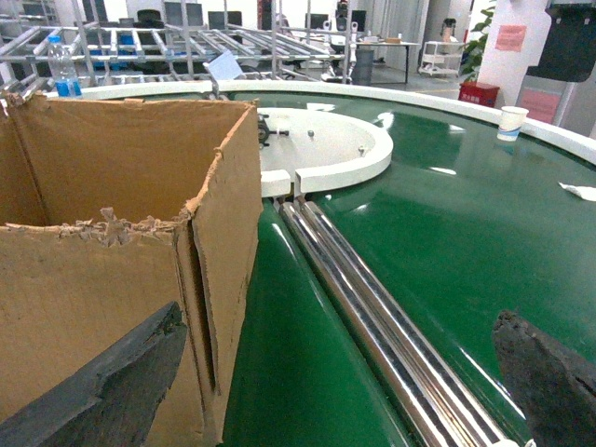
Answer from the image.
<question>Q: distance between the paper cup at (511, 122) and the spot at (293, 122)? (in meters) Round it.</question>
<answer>0.63 metres</answer>
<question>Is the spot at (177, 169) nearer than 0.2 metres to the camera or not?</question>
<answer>Nope</answer>
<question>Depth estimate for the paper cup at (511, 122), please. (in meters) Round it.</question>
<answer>1.07 metres</answer>
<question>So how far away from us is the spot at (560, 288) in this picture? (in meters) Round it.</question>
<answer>0.50 metres</answer>
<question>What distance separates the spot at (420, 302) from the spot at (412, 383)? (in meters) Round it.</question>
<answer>0.13 metres</answer>
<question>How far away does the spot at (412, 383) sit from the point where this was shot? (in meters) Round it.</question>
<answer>0.35 metres</answer>
